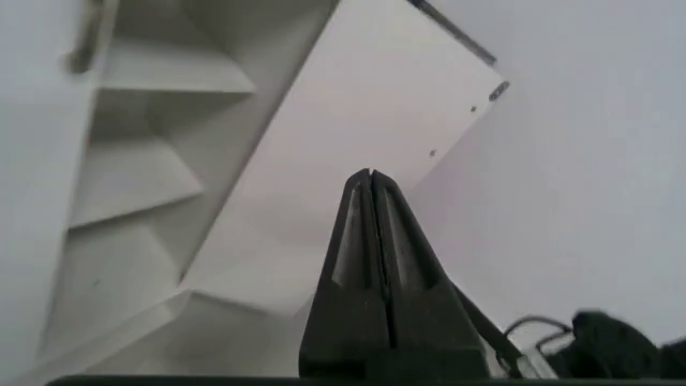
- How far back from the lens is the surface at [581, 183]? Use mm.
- Close to 622 mm.
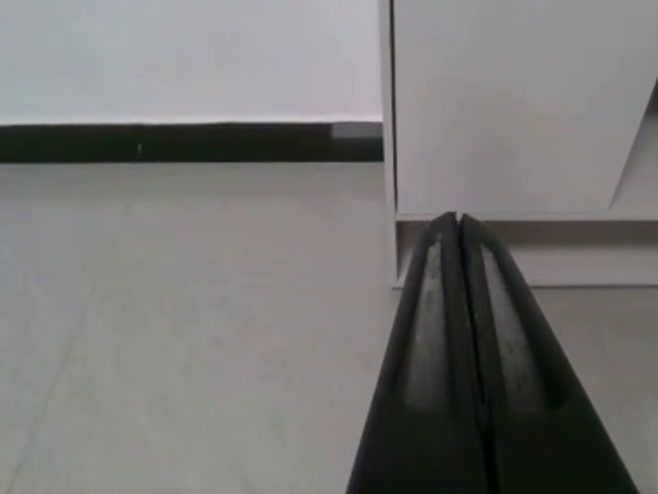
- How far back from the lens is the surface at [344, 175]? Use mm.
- Close to 844 mm.
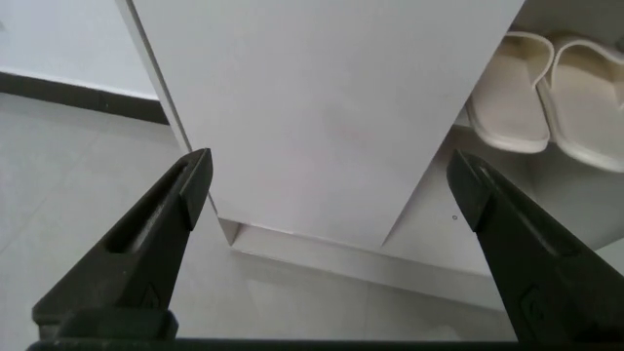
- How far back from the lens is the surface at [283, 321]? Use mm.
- Close to 522 mm.
